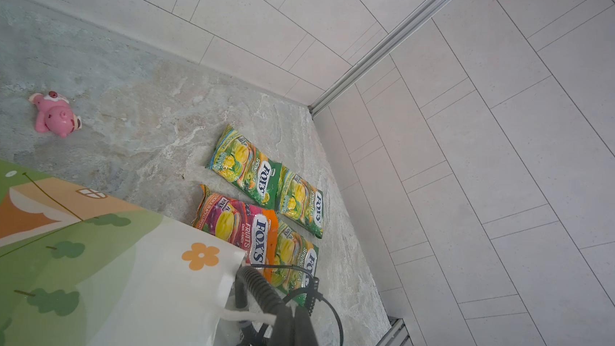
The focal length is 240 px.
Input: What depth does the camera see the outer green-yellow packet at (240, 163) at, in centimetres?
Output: 52.5 centimetres.
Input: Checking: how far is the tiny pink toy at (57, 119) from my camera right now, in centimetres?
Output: 32.2 centimetres.
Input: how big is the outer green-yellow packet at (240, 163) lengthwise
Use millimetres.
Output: 176 millimetres.
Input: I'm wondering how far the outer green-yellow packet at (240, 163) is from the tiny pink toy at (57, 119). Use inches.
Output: 11.4 inches.
